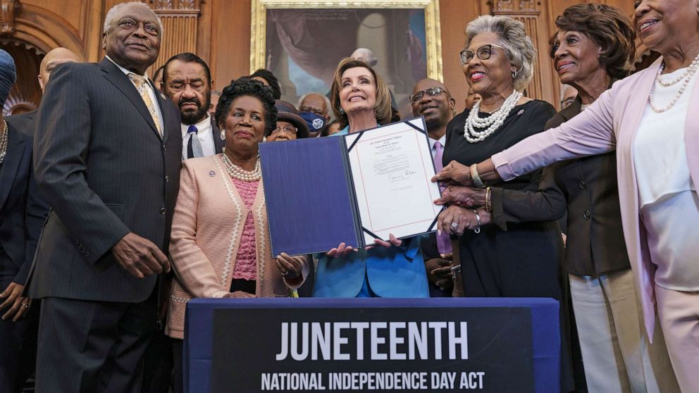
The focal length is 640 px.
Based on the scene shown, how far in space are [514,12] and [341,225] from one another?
506 cm

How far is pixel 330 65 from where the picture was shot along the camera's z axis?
647 centimetres

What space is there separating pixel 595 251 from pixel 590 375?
0.42m

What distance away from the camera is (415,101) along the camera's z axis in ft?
14.2

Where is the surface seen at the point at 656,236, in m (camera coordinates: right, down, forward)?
(0.88, 0.12, 1.83)

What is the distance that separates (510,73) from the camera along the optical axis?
8.41ft

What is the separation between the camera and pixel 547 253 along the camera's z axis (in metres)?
2.35

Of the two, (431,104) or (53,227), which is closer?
(53,227)

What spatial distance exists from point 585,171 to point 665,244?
511 mm

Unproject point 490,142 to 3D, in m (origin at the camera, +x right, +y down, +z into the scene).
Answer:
(0.54, -0.21, 2.44)

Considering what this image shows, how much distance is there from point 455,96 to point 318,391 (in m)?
5.29

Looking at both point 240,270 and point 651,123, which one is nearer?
point 651,123

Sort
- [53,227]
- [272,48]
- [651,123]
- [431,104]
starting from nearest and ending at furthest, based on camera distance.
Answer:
[651,123] → [53,227] → [431,104] → [272,48]

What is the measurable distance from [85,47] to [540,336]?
617 centimetres

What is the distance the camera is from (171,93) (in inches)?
144

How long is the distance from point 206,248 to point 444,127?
209 centimetres

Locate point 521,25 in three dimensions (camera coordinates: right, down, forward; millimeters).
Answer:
(716, -716, 2654)

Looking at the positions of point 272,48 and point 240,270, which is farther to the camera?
point 272,48

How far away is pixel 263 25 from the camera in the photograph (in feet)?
21.3

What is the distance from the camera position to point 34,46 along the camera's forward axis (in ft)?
21.8

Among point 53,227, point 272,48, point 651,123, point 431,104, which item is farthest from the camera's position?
point 272,48

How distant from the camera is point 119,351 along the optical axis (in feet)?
7.47

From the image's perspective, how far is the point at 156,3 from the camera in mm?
6570
